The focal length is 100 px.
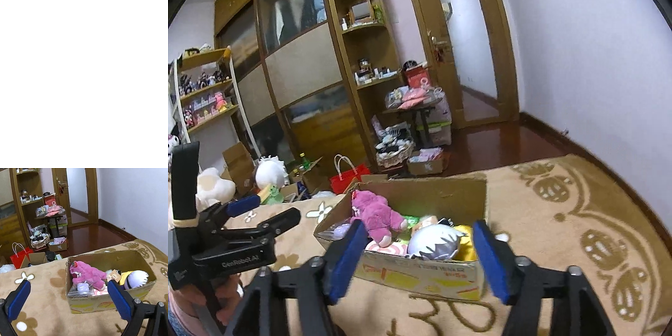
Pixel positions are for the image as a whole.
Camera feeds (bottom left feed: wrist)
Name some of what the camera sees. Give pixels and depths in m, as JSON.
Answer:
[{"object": "pink plush bear", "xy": [86, 274], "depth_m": 0.257}, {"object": "open cardboard box", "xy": [103, 304], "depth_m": 0.220}, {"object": "door", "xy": [77, 188], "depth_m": 1.671}, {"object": "purple packaged toy", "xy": [83, 287], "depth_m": 0.215}, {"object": "white-haired plush doll", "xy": [136, 279], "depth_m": 0.207}, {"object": "beige flowered blanket", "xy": [42, 279], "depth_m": 0.351}]

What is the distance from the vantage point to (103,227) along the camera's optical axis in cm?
203.2

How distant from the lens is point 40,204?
3.925ft

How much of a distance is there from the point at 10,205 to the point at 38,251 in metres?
0.756

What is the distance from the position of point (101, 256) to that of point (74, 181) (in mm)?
1909

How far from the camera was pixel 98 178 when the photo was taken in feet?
5.456

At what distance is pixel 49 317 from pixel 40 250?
1073 millimetres

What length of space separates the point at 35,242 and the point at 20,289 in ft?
3.854

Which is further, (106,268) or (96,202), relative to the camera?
(96,202)

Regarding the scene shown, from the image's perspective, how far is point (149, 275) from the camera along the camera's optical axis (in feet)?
0.778

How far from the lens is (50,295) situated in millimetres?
297

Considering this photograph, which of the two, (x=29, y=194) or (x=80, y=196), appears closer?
(x=29, y=194)

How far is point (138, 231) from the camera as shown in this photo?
1.344 meters

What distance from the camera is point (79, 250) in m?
1.342

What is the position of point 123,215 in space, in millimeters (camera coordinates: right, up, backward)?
(712, 626, -1537)

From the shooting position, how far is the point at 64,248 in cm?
126.0

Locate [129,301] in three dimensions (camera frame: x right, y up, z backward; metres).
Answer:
(0.042, -0.042, -0.071)

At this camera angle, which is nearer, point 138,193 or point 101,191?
point 138,193
